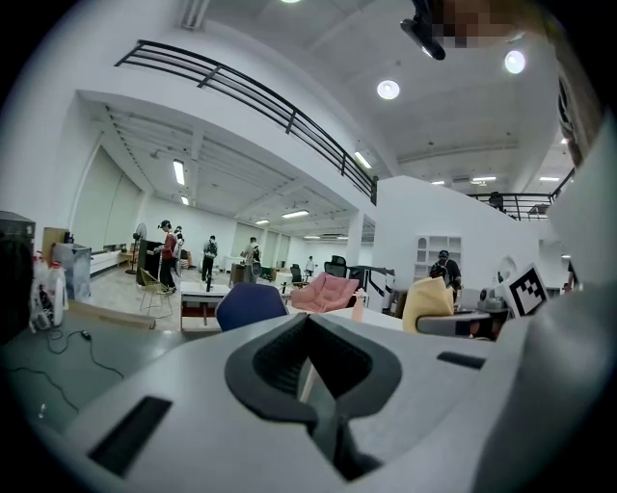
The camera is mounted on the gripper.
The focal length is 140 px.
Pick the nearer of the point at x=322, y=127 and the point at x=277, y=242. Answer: the point at x=322, y=127
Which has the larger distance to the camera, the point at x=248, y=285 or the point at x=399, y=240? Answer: the point at x=399, y=240
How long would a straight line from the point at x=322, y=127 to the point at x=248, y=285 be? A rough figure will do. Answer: 369 centimetres
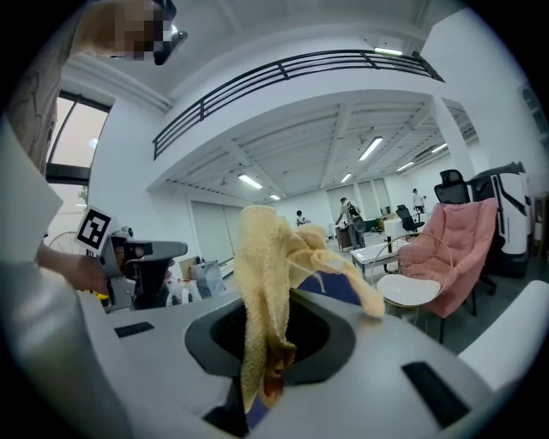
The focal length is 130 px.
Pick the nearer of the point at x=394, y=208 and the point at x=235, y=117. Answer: the point at x=235, y=117
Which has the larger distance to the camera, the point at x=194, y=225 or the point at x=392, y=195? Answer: the point at x=392, y=195
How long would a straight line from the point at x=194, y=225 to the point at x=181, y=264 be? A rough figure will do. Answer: 114 centimetres
